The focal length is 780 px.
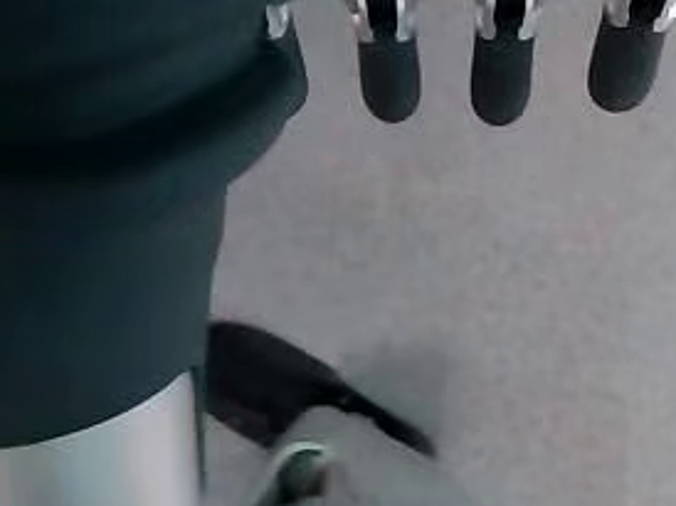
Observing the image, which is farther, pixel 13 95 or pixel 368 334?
pixel 368 334

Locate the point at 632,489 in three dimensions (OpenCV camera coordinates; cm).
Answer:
(21.5, 17.3, 54.6)

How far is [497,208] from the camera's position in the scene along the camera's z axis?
0.592 m

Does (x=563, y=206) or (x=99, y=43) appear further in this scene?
(x=563, y=206)

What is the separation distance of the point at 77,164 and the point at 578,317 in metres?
0.552

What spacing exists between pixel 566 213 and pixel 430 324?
0.140 metres

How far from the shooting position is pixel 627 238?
0.590 m

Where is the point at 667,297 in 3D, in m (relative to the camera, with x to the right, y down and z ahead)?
(0.255, 0.035, 0.579)

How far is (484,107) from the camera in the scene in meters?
0.198

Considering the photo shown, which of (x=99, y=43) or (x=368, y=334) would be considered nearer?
(x=99, y=43)

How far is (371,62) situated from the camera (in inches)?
7.12

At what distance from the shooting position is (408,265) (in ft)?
1.900

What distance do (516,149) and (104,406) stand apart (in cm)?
55.7

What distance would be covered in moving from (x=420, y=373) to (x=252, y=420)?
0.402 feet

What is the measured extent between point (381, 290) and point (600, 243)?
177 millimetres

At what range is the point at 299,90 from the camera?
0.078 metres

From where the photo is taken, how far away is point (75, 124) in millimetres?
63

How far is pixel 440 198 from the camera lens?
59.2 centimetres

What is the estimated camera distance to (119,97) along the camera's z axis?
0.063 m

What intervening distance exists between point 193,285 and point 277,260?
0.499 meters

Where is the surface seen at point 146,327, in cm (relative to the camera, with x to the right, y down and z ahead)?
(-1.8, 0.7, 7.8)
